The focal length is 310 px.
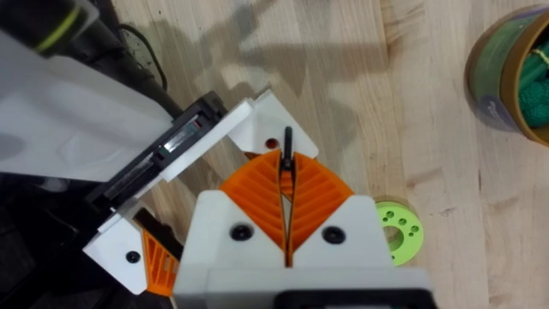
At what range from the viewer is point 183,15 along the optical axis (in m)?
0.35

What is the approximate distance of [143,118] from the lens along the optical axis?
16.9cm

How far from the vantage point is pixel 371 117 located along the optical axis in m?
0.38

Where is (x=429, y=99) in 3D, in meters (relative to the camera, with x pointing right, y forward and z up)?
(0.178, 0.370, 0.059)

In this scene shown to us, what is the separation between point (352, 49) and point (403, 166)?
15.9cm

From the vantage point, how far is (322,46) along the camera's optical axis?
1.170 feet

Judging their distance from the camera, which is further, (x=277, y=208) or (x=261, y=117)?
(x=261, y=117)

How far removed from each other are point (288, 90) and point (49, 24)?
0.980 feet

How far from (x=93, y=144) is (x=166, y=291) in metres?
0.14

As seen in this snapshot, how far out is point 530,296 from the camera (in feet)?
1.46

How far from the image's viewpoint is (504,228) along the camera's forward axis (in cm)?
41.6

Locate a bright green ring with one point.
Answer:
[396, 232]

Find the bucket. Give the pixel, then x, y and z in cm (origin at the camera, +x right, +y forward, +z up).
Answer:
(515,77), at (20.1, 26.6, 6.1)

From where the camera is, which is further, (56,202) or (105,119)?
(56,202)

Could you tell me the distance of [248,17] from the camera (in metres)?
0.35

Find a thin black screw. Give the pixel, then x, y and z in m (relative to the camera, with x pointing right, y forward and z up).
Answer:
[288, 148], at (0.007, 0.198, 0.001)

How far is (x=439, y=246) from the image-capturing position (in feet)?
1.40

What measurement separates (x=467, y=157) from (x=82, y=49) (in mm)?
411

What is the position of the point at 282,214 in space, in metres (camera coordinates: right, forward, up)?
(0.002, 0.157, -0.032)

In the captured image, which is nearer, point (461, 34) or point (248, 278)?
point (248, 278)
